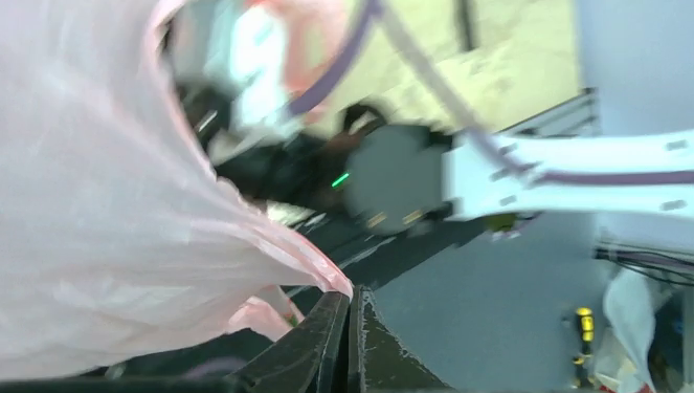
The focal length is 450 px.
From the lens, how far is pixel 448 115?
1.929 feet

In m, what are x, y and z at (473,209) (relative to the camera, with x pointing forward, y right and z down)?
(0.298, 0.086, 0.009)

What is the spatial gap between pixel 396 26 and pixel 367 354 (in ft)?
1.64

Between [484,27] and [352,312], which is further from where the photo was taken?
[484,27]

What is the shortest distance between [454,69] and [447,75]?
16mm

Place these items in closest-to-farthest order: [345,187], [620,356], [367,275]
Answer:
[345,187]
[367,275]
[620,356]

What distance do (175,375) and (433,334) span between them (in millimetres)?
325

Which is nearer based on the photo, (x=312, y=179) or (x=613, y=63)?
(x=312, y=179)

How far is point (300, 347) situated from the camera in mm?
90

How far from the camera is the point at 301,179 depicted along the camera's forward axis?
10.76 inches

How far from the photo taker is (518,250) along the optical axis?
685mm

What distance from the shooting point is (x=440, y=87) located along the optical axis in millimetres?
574

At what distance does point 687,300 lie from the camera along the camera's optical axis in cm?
113.1

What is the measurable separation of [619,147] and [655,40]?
0.57m

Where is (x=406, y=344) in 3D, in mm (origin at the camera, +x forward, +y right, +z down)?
(559, 76, 188)

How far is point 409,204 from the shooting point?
0.24 meters

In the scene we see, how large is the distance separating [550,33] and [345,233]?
49.0 centimetres

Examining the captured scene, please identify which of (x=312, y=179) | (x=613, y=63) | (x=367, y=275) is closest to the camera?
(x=312, y=179)

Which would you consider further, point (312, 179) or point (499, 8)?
point (499, 8)

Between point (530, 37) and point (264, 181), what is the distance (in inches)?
22.51

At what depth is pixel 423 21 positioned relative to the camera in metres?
0.55

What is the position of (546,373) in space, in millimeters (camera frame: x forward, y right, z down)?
(755, 353, 312)

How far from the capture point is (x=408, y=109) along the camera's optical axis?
21.60 inches
